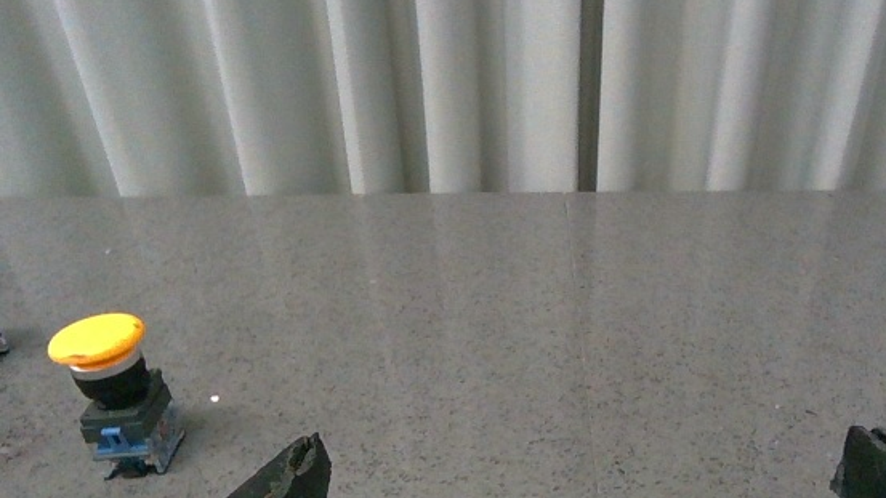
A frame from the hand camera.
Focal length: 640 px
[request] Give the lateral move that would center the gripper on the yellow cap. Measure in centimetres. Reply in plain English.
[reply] Laterally, the yellow cap lies away from the gripper tips by 19.2 cm left.
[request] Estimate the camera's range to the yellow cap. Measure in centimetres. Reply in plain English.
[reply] Relative to the camera, the yellow cap sits at a depth of 28.0 cm.
